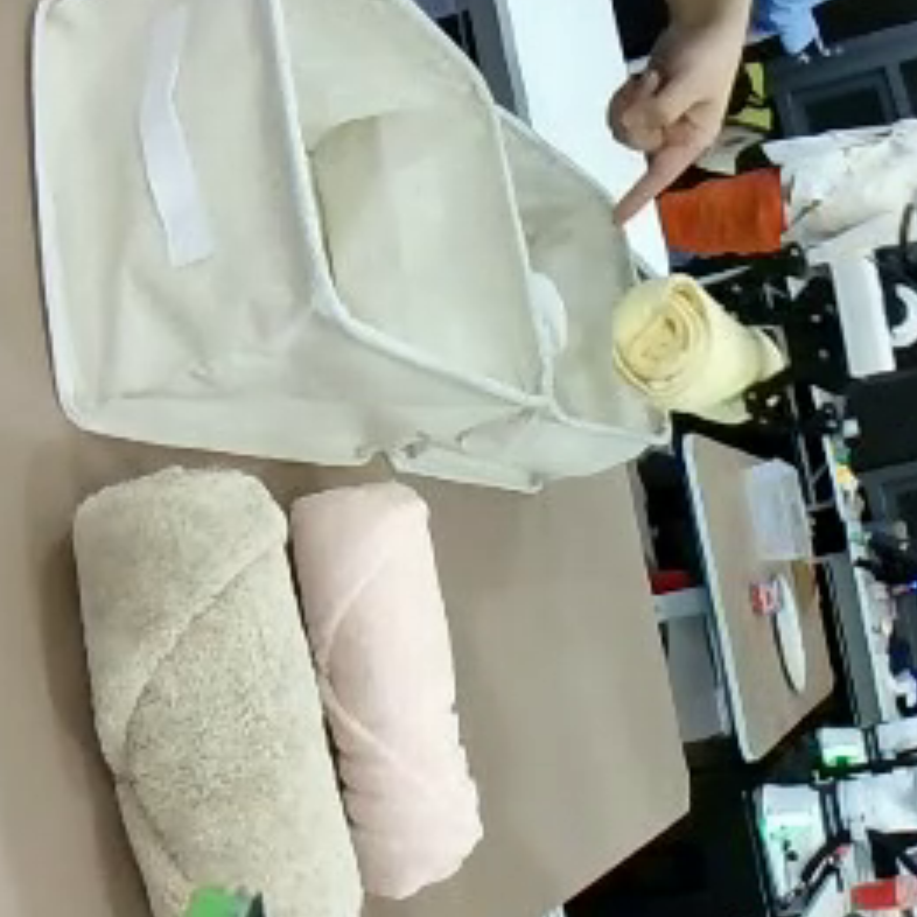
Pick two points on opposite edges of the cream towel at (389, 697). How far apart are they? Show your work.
Physical span ≈ 20.9 cm
Edges: (352, 487), (424, 887)
Apparent span = √((424 − 352)² + (887 − 487)²) = 406 px
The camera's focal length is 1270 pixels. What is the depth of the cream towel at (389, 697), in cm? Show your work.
Distance = focal length × physical span / apparent span = 1270 × 20.9 / 406 = 65.4 cm
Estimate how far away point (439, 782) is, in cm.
64.7
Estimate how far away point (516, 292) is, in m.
0.74
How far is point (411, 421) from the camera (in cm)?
69.1
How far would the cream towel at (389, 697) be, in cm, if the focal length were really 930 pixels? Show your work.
Distance = focal length × physical span / apparent span = 930 × 20.9 / 406 = 47.9 cm
